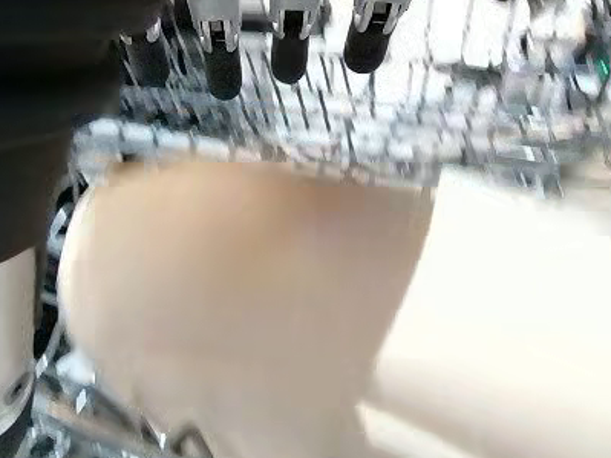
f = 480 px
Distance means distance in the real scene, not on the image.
* **the point at 568,337 → the point at 447,366 length:** 22 mm
* **line length the point at 37,173 to the point at 235,391:** 60 mm
* **farther from viewpoint the point at 37,173 vs the point at 568,337:** the point at 568,337
* **the point at 290,207 depth value:** 110 mm
* **viewer distance to the point at 235,391:** 102 mm
